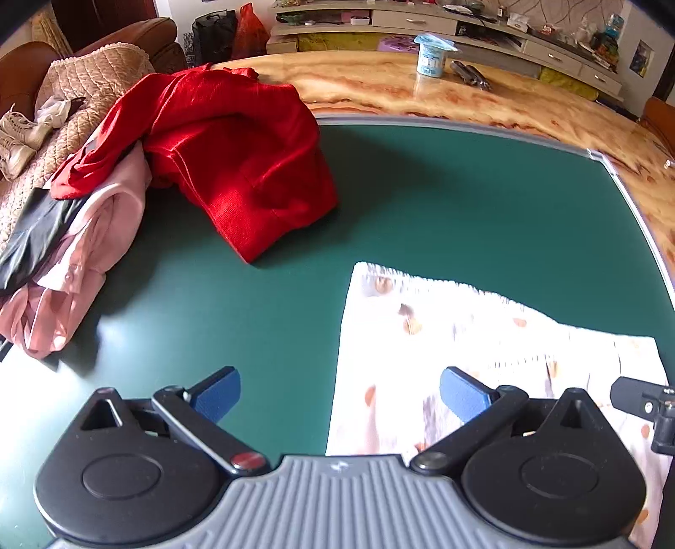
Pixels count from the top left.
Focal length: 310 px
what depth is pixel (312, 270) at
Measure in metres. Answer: 0.23
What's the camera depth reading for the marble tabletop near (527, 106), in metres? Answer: 0.40
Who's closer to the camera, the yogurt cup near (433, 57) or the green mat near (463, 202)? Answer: green mat
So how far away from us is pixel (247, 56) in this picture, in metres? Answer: 1.32
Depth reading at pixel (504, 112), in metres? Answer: 0.38
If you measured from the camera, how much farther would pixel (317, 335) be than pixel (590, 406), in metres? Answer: 0.14
